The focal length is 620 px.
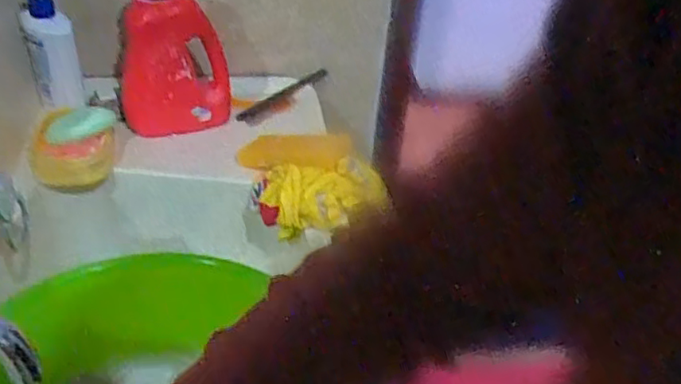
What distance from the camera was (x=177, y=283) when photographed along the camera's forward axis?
688 millimetres

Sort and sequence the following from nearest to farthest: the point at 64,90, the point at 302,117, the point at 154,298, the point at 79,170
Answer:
1. the point at 154,298
2. the point at 79,170
3. the point at 64,90
4. the point at 302,117

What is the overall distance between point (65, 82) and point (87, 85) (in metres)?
0.034

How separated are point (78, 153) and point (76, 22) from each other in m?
0.265

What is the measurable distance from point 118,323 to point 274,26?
0.470 meters

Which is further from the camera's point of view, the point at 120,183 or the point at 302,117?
the point at 302,117

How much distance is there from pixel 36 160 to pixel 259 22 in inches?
14.09

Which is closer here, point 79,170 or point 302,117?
point 79,170

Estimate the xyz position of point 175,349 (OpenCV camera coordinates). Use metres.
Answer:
(-0.194, 0.185, 0.733)

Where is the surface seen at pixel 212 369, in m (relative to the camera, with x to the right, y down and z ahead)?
(-0.071, 0.098, 0.344)

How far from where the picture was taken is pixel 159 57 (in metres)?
0.779

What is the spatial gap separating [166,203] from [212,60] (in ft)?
0.674

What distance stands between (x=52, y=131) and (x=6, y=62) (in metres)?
0.118

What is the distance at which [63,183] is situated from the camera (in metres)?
0.766

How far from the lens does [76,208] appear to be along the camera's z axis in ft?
2.596

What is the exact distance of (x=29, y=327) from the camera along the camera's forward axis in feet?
2.265

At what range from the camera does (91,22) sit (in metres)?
0.909

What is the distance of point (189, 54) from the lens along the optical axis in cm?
81.6

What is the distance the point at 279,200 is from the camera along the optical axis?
744mm

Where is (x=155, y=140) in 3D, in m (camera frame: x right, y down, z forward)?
(-0.251, -0.070, 0.845)

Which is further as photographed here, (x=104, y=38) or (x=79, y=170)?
(x=104, y=38)

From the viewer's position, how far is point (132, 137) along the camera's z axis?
83.9cm

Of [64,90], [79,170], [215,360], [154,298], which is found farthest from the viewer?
[64,90]
